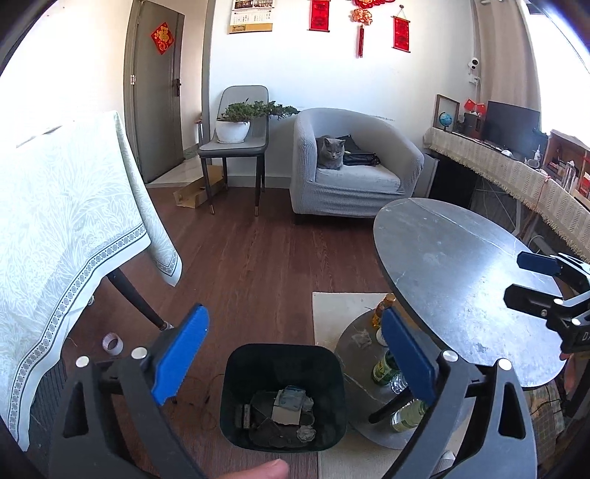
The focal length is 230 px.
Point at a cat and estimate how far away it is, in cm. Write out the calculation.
Position in the image: (330, 148)
Endpoints: (317, 151), (344, 152)
Span in pixels = sqrt((344 - 317)^2 + (152 - 151)^2) = 27 px
Real span: about 13.0 cm
Distance from the camera = focal length * real span / span in pixels = 230 * 13.0 / 27 = 110.7 cm
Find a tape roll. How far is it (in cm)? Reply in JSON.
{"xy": [111, 341], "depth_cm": 57.8}
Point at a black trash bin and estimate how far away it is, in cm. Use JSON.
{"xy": [254, 368], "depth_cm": 47.2}
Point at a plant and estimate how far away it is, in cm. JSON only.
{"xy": [236, 112], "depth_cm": 109.2}
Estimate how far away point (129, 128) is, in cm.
147.3
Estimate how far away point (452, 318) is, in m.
0.198
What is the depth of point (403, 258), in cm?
28.4
